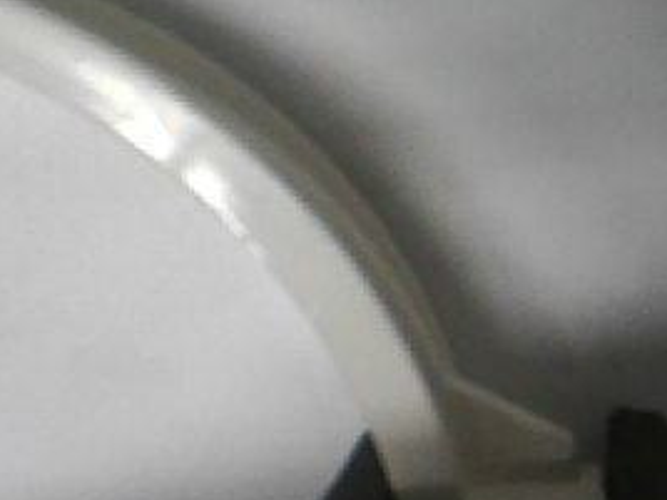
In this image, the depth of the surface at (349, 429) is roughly 13 cm.
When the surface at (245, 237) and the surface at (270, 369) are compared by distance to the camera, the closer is the surface at (245, 237).
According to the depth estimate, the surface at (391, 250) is 12 cm from the camera.
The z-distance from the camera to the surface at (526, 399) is 12 cm.
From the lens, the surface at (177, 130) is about 10 cm away.
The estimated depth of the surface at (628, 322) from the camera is 12 cm.
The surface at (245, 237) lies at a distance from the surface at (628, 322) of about 4 cm.
